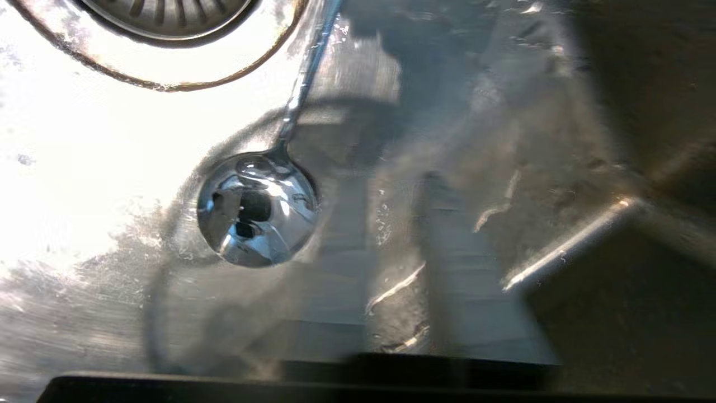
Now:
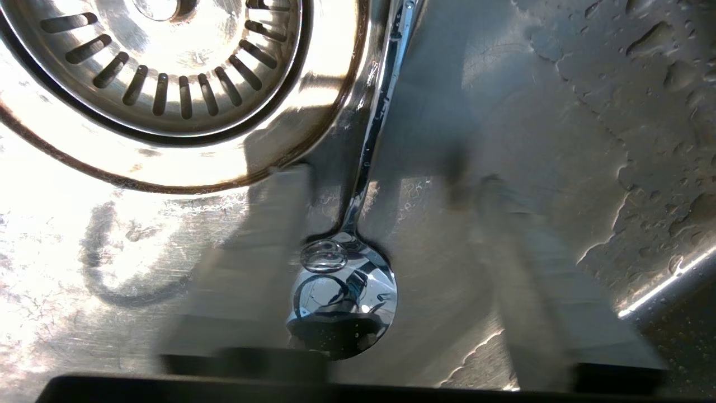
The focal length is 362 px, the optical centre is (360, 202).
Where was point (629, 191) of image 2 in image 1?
[521, 165]
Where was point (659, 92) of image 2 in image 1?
[543, 81]
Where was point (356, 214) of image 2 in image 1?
[290, 140]
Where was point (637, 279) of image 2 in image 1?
[526, 251]
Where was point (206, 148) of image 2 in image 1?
[169, 52]
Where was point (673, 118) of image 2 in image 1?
[555, 106]
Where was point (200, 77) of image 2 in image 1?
out of view
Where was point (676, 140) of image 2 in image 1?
[558, 126]
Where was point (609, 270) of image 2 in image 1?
[505, 238]
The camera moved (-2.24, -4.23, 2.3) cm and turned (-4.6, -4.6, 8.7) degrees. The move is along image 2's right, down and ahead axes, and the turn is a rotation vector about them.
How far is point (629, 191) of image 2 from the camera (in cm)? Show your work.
Match in image 1: (521, 165)
Lens distortion: small
Without the rotation = (521, 165) rotated by (4.6, 4.6, -8.7) degrees = (550, 106)
Disparity in y = 106 - 191 = -85 px
Pixels from centre = 106 - 202 = -96 px
Depth = (focal length × move down - pixels from centre × move ahead) / disparity = (362 × (-4.23) - (-96) × 2.3) / (-85) = (-1531.26 - (-220.8)) / (-85) = -1310.46 / (-85) = 15.4 cm
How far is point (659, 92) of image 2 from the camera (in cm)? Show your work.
Match in image 1: (543, 81)
Lens distortion: small
Without the rotation = (543, 81) rotated by (4.6, 4.6, -8.7) degrees = (564, 10)
Disparity in x = 564 - 659 = -95 px
Pixels from centre = 564 - 360 = 204 px
Depth = (focal length × move right - pixels from centre × move ahead) / disparity = (362 × (-2.24) - 204 × 2.3) / (-95) = (-810.88 - 469.2) / (-95) = -1280.08 / (-95) = 13.5 cm
